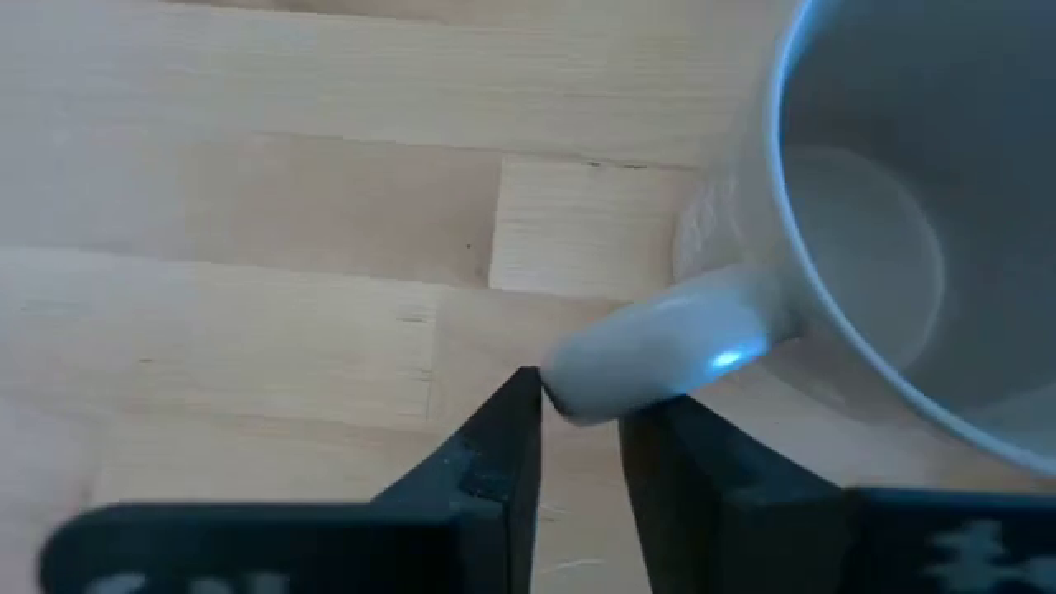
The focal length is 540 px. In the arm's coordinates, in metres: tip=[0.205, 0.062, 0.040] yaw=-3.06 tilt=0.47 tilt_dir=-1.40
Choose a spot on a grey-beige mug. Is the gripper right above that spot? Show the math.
Grey-beige mug: pixel (873, 215)
Going straight down, the gripper lands at: (580, 391)
Error right in the picture ≈ 0.099 m
Error up in the picture ≈ 0.053 m
Picture right, in the arm's axes = (cos(yaw), sin(yaw)) = (cos(-3.06), sin(-3.06)) = (-0.997, -0.082)
Picture up, in the arm's axes = (-sin(yaw), cos(yaw)) = (0.082, -0.997)
Move = error right * picture right + error up * picture up = 0.099 * (-0.997, -0.082) + 0.053 * (0.082, -0.997) = (-0.094, -0.061) m
Target = tip + move = (0.205, 0.062) + (-0.094, -0.061) = (0.111, 0.001) m
Length of the move = sqrt((-0.094)^2 + (-0.061)^2) = 0.112 m
Lined up (within 0.02 m)? 0.112 >= 0.02, so no
